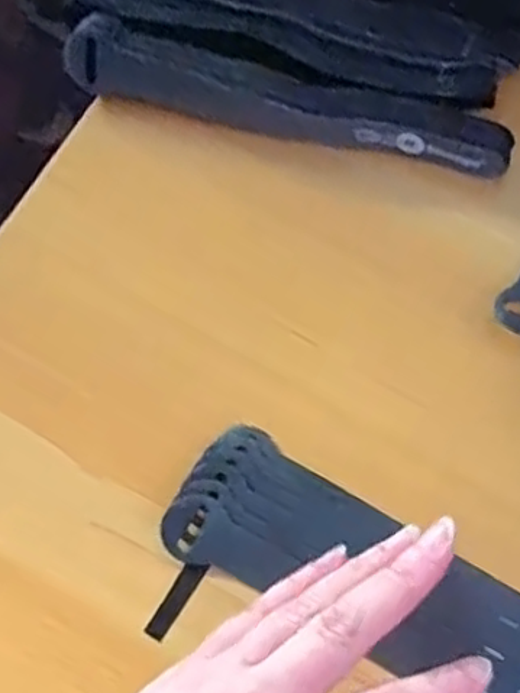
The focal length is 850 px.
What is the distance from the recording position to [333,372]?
1.262 feet

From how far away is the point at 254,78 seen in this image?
39.8 cm

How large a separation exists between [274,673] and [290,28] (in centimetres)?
28.4

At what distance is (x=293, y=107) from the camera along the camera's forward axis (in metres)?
0.397

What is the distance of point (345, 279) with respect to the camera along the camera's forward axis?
0.392 meters

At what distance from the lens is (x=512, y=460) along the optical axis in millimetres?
343

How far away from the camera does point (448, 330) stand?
0.374 m

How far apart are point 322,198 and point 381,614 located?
20.7 centimetres

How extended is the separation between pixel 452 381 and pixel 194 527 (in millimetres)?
127

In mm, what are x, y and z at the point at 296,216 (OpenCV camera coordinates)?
(18, -58, 399)

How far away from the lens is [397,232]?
0.389 meters

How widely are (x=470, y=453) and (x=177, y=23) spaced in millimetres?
231

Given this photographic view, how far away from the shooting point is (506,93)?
0.396 metres

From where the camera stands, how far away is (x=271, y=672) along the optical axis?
251 millimetres

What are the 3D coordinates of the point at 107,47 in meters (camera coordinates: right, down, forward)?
(-0.065, -0.131, 0.409)

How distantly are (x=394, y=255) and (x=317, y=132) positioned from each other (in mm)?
65

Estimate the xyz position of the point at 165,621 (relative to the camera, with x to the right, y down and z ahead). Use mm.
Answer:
(-37, 109, 336)
